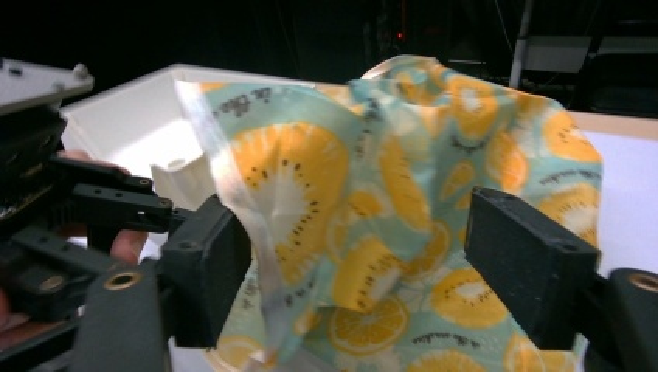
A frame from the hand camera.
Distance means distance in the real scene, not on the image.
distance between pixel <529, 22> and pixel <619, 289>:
168 cm
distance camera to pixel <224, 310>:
8 cm
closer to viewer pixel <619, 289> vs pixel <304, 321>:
pixel <619, 289>
